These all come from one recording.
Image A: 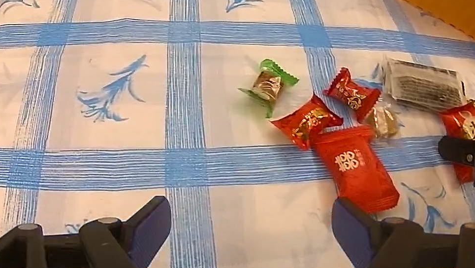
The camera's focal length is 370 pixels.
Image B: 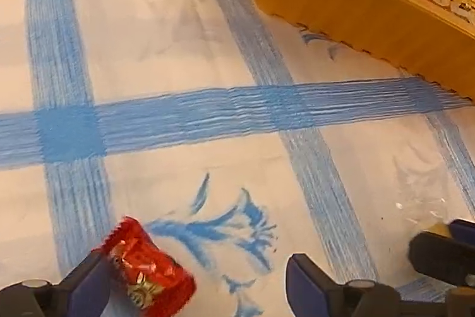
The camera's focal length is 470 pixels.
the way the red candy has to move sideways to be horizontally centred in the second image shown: right.
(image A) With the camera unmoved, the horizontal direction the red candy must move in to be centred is left.
